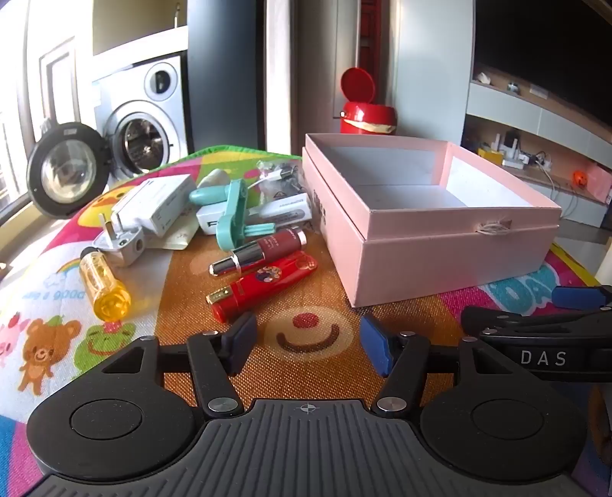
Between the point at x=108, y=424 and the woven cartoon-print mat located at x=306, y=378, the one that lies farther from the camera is the woven cartoon-print mat located at x=306, y=378.
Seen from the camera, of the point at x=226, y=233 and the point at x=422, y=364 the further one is the point at x=226, y=233.
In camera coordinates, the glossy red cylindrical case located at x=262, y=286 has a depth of 19 cm.
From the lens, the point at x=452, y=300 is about 19 cm away.
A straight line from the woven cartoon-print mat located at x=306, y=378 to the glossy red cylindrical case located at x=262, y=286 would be 7 cm long.
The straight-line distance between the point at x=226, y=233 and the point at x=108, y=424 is 18 cm.
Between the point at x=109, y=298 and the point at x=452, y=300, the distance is 24 cm.
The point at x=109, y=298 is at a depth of 16 cm.
